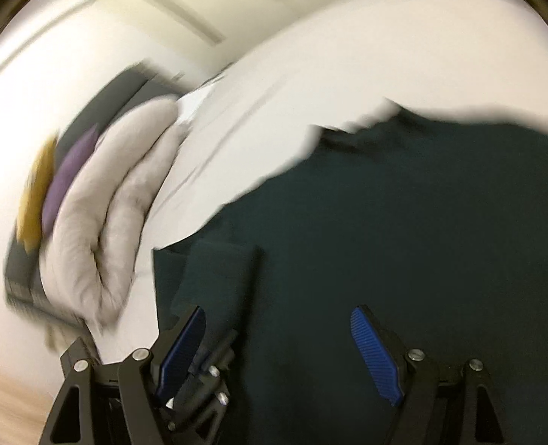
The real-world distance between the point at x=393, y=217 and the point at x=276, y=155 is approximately 19.5 cm.
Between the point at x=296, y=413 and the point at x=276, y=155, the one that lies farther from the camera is the point at x=276, y=155.
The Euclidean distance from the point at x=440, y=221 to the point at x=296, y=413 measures 16.7 cm.
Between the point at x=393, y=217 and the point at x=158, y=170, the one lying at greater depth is the point at x=158, y=170.
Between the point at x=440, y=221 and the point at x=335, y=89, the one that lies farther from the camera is the point at x=335, y=89.
